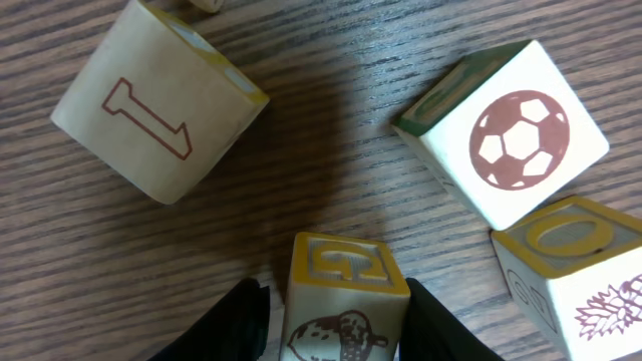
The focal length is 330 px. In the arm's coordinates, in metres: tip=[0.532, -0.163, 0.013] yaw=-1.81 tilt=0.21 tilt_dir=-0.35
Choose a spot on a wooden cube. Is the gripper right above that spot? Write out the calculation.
Wooden cube: pixel (348, 291)
Where the gripper would land: (318, 296)
Gap right in the image ≈ 0.006 m
Gap up in the image ≈ 0.012 m
Image right, in the arm's axes = (cos(yaw), sin(yaw)) = (cos(-1.81), sin(-1.81)) = (-0.237, -0.972)
Image up, in the arm's axes = (-sin(yaw), cos(yaw)) = (0.972, -0.237)
Move = gap right × image right + gap up × image up = 0.006 × (-0.237, -0.972) + 0.012 × (0.972, -0.237) = (0.010, -0.009) m
Target = tip + move = (0.532, -0.163) + (0.010, -0.009) = (0.542, -0.172) m
Length of the move = √(0.010² + (-0.009)²) = 0.013 m
Lined up (within 0.02 m)? 0.013 < 0.02, so yes
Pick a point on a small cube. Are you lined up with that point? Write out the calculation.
Small cube: pixel (158, 105)
Where the gripper would land: (318, 296)
Gap right in the image ≈ -0.033 m
Gap up in the image ≈ 0.055 m
Image right, in the arm's axes = (cos(yaw), sin(yaw)) = (cos(-1.81), sin(-1.81)) = (-0.237, -0.972)
Image up, in the arm's axes = (-sin(yaw), cos(yaw)) = (0.972, -0.237)
Move = gap right × image right + gap up × image up = -0.033 × (-0.237, -0.972) + 0.055 × (0.972, -0.237) = (0.061, 0.019) m
Target = tip + move = (0.532, -0.163) + (0.061, 0.019) = (0.593, -0.144) m
Length of the move = √(0.061² + 0.019²) = 0.064 m
Lined up (within 0.02 m)? 0.064 ≥ 0.02, so no
